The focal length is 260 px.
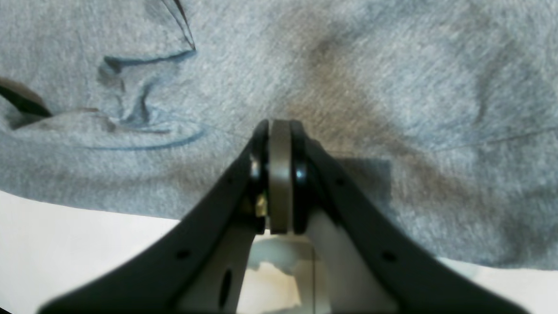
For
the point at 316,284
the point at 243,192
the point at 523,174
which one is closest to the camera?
the point at 243,192

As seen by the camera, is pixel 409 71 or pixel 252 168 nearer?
pixel 252 168

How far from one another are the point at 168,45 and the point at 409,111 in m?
0.150

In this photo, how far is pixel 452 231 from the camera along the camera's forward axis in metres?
0.135

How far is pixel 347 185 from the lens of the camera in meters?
0.080

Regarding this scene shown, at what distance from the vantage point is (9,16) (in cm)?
19.7

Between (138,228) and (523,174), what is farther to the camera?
(138,228)

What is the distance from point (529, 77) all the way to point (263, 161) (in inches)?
5.25

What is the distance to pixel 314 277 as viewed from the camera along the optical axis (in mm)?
178

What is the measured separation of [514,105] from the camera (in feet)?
0.404

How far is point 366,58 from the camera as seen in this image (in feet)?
0.464

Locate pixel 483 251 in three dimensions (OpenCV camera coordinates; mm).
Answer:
(109, 50, 134)

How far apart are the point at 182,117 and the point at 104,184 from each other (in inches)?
3.32

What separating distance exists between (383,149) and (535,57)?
0.266 ft

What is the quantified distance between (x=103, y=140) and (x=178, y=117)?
0.060m

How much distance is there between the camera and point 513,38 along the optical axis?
0.401 feet

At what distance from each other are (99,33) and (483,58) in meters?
0.233

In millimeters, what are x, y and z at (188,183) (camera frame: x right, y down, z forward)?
(-62, 19, 182)

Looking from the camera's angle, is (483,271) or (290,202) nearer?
(290,202)

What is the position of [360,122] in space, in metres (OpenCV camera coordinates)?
(0.046, -0.019, 0.146)

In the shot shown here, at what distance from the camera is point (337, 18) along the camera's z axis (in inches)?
5.54

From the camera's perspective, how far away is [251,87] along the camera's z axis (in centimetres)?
16.2

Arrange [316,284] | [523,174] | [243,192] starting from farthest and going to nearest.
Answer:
1. [316,284]
2. [523,174]
3. [243,192]
